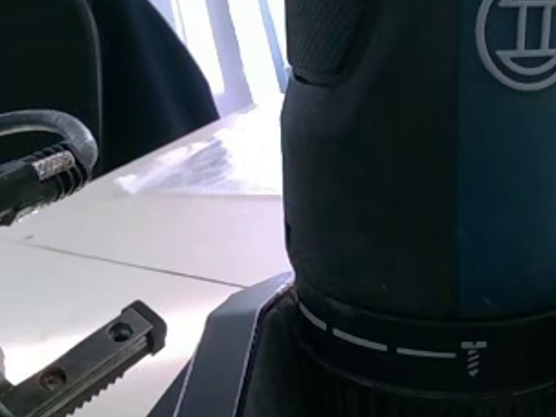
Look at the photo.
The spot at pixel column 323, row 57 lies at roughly 2.8 in from the camera.
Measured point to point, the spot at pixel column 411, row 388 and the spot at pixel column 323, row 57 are 1.4 in apart.
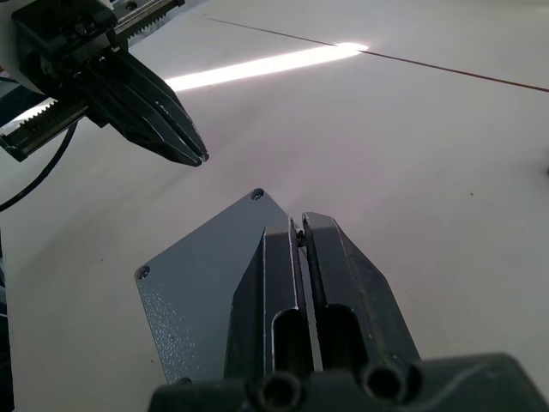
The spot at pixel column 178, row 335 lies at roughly 4.8 in from the camera.
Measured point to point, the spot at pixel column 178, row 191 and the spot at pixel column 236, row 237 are 6.4 in apart.
